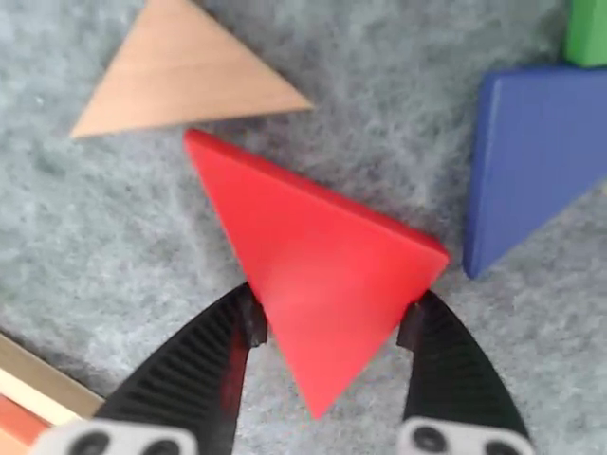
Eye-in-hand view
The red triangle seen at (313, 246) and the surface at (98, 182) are 5.3 cm apart.
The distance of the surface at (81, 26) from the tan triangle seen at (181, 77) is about 2.3 cm.
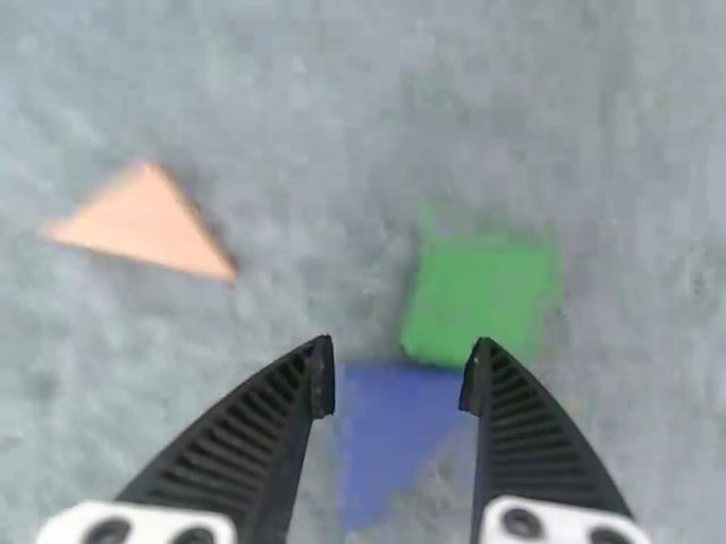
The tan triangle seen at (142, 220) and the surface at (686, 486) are 18.6 cm apart.
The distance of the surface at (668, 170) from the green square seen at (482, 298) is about 6.9 cm.
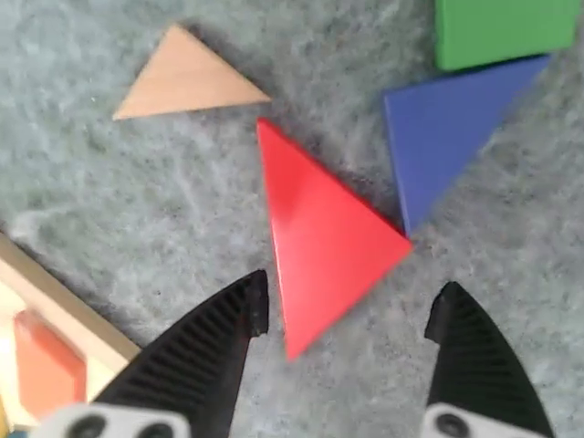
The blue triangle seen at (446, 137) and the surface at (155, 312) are 12.8 cm apart.
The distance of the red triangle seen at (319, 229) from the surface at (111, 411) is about 8.2 cm.
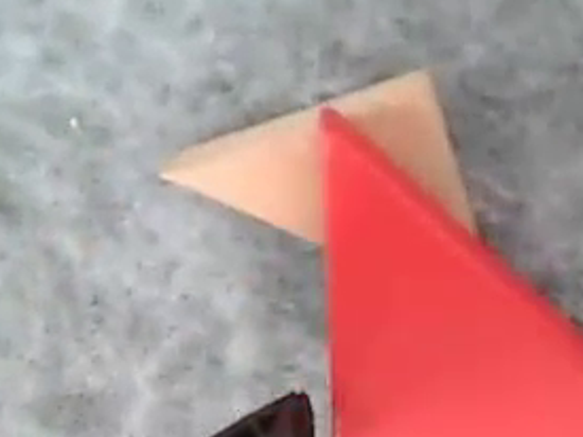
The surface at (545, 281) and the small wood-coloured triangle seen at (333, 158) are 3.9 cm apart.
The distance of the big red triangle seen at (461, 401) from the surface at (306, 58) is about 4.7 cm.
